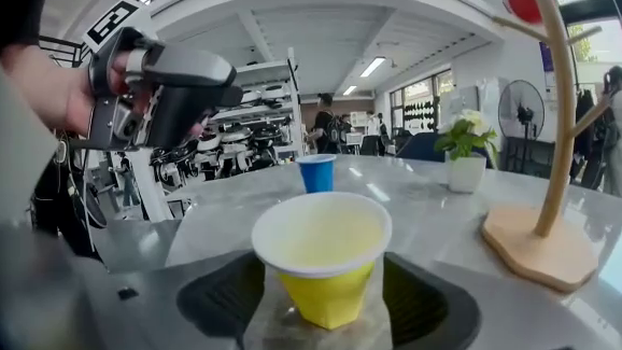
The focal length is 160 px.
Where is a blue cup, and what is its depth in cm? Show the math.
Location: (316, 166)
Opposite edges: (302, 175), (333, 171)
Size in the image = √((333 - 302)² + (175 - 171)²) = 31 px
Real size ≈ 5.4 cm
Depth = focal length · real size / size in the image = 160 · 5.4 / 31 = 27.9 cm
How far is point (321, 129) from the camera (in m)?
2.121
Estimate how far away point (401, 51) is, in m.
2.999
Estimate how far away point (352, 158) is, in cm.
70.7
